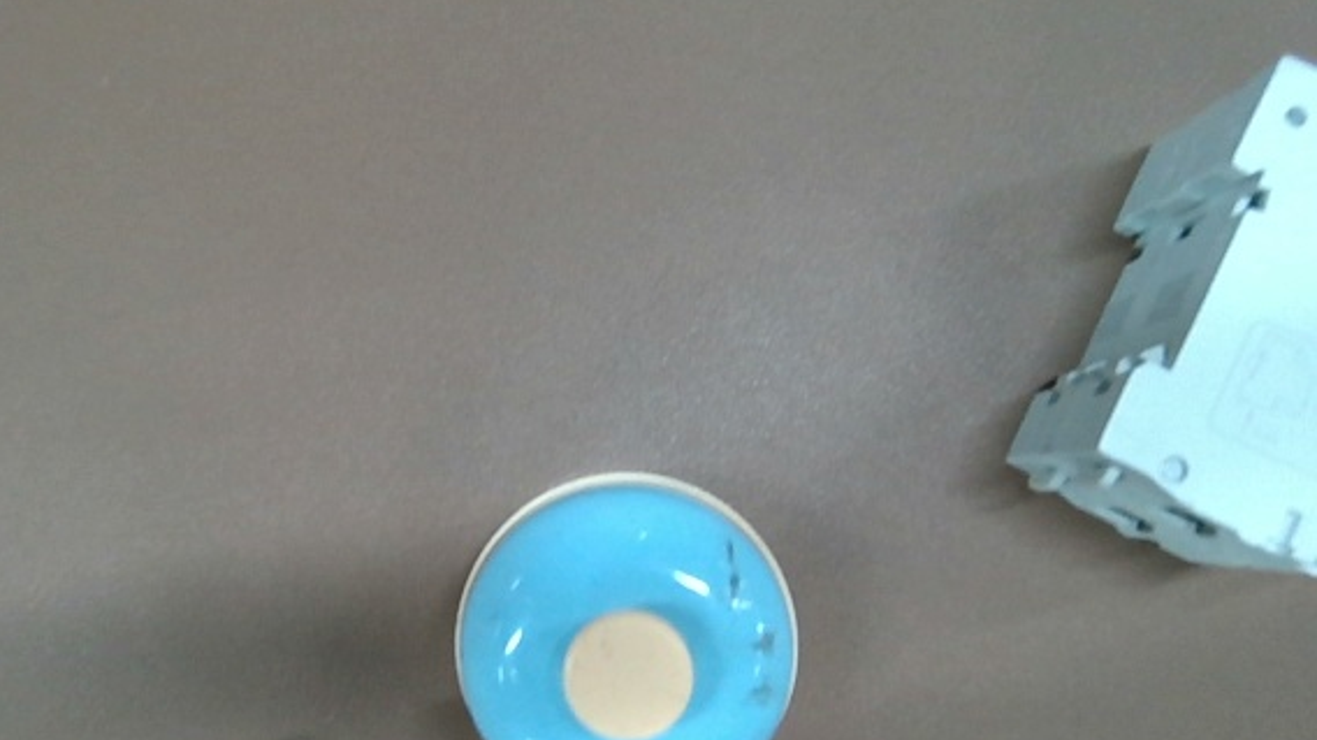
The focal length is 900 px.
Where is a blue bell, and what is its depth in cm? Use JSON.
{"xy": [622, 678], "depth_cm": 14.0}
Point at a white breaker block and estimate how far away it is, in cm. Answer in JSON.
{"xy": [1202, 358], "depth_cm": 14.3}
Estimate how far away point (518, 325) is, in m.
0.181
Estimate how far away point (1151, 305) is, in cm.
15.9
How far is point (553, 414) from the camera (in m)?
0.180
